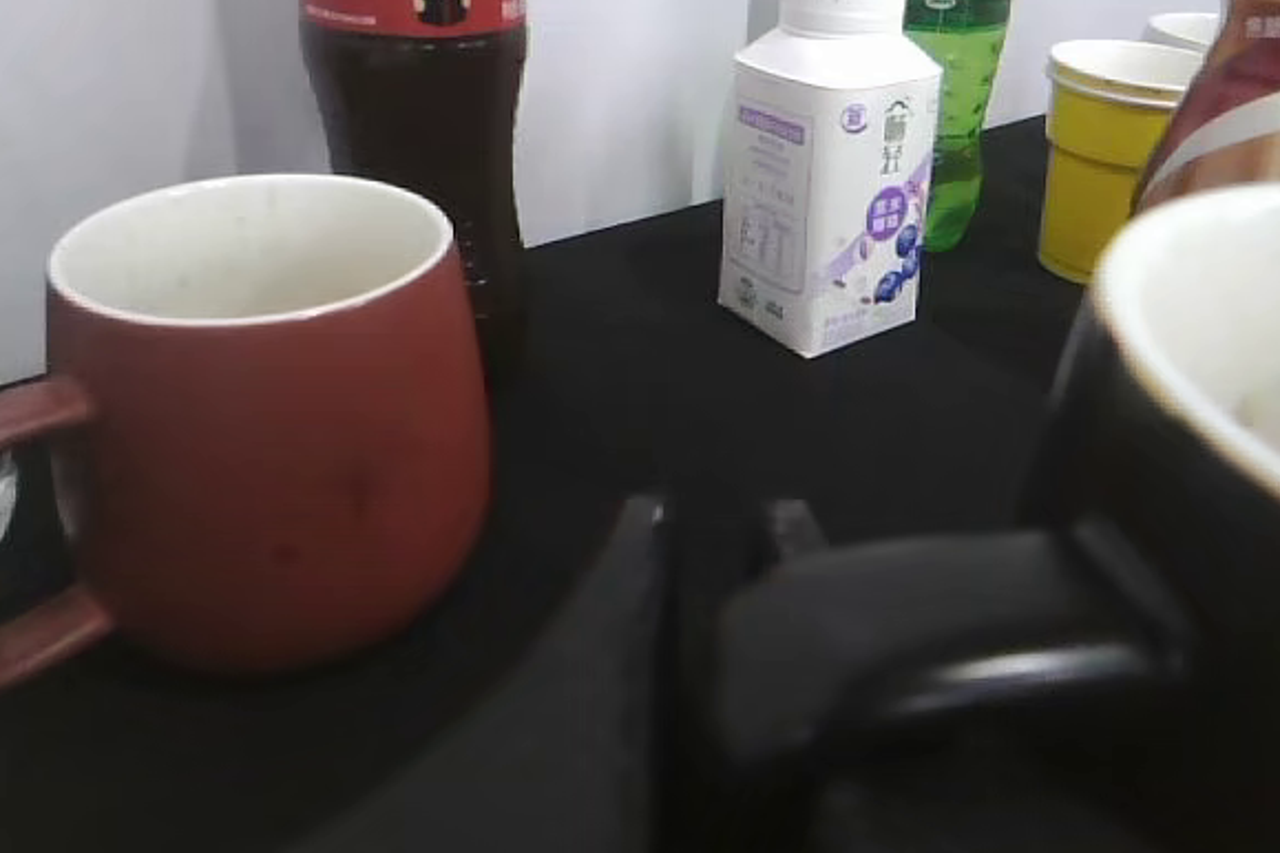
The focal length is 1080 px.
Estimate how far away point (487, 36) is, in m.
0.290
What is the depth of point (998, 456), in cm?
31.2
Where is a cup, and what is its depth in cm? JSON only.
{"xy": [257, 405], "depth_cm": 19.5}
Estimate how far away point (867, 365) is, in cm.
35.9
